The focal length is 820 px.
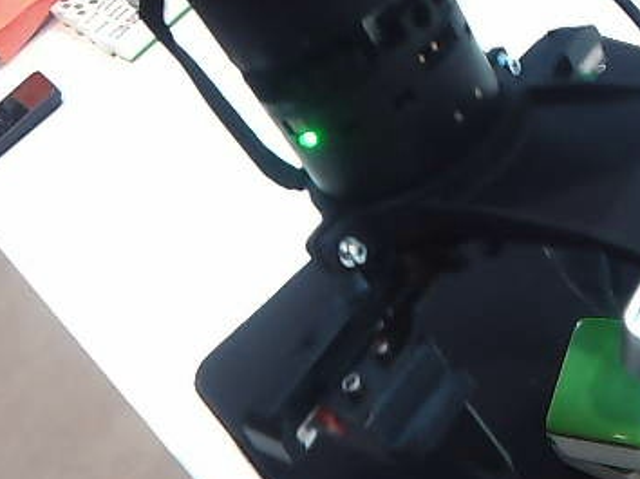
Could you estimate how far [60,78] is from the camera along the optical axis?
2.622 ft

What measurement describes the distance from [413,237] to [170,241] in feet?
1.131

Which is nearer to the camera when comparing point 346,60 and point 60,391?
point 346,60

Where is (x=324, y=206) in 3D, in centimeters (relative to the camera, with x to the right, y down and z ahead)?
(0.1, -0.9, 22.0)

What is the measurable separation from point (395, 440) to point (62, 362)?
174.7cm

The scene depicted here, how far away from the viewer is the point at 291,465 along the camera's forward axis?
14.25 inches

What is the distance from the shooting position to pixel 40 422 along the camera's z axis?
1729 mm

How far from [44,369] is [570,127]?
5.899ft

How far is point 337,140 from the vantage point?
19.8 cm

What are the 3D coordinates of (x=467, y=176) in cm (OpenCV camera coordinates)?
(3.6, -1.5, 19.6)

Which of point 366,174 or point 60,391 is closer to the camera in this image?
point 366,174

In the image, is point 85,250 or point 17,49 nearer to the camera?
point 85,250

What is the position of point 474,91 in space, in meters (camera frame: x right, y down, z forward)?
(0.038, -0.036, 0.198)

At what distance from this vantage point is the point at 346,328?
204 millimetres

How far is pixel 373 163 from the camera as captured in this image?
198 millimetres

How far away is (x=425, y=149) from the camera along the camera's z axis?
0.642ft

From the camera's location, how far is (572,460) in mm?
276

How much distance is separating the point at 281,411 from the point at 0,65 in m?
0.807

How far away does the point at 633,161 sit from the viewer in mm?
173

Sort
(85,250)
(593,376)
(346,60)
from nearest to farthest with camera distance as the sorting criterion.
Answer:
(346,60), (593,376), (85,250)

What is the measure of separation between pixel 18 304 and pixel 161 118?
5.130 feet

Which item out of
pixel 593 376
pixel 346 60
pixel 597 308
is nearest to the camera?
pixel 346 60

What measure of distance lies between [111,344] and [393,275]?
1.039 ft
